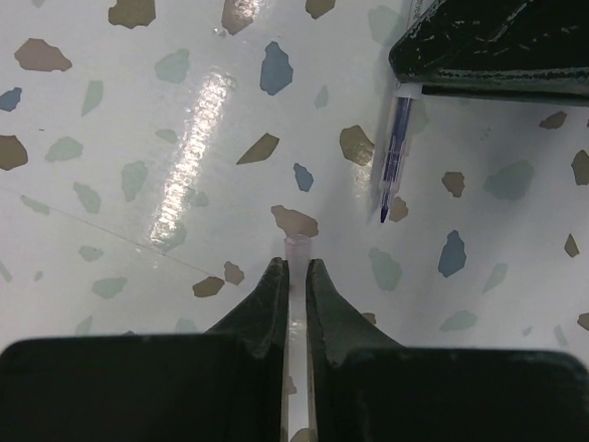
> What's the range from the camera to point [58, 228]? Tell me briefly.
Close to 16.5 centimeters.
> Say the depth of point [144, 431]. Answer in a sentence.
Its depth is about 3.0 centimeters.
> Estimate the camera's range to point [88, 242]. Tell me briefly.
Around 16.6 centimeters.
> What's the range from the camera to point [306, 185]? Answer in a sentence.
It's roughly 15.9 centimeters from the lens.
